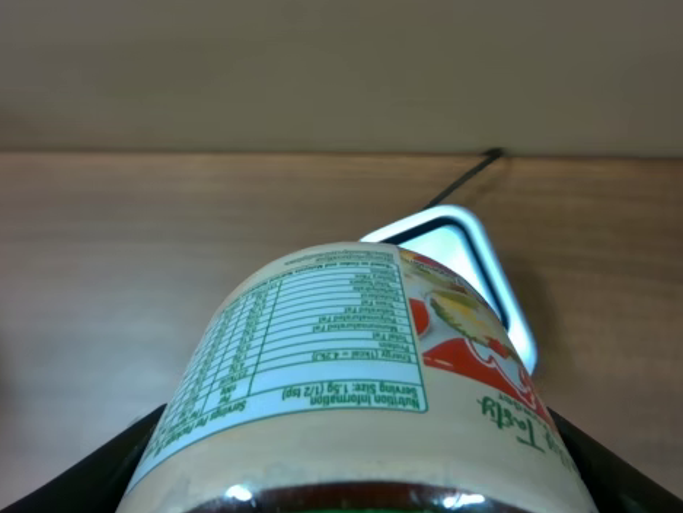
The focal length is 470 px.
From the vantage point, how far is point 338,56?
33.6 cm

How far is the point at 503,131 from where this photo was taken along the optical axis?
384mm

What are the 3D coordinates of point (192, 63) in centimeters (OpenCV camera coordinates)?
(-11.3, -14.7, 36.1)

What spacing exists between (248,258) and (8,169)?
0.29 metres

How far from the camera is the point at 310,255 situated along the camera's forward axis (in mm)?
93

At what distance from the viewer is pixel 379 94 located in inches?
14.36

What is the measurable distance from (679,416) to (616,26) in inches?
10.02

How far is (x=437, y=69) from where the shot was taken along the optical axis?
13.18 inches

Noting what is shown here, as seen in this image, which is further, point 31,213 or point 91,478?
point 31,213

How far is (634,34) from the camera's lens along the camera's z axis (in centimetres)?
28.8

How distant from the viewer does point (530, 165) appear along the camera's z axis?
1.311 ft

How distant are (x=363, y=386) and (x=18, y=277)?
0.47m

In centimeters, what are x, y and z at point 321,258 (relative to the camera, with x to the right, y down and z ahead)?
(-0.4, 0.0, 9.1)

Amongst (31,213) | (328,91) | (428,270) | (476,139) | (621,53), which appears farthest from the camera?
(31,213)

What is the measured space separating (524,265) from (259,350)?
0.33 metres

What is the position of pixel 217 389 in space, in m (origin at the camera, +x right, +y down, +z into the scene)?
(-0.018, 0.019, 0.068)

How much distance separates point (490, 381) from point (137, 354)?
0.37m

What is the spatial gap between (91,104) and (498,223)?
368 millimetres

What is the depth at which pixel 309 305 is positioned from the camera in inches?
3.03

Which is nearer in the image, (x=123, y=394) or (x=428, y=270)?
(x=428, y=270)

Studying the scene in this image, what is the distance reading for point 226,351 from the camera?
0.08m

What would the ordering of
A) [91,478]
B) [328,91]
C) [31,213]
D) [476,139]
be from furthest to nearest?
[31,213] > [476,139] > [328,91] > [91,478]
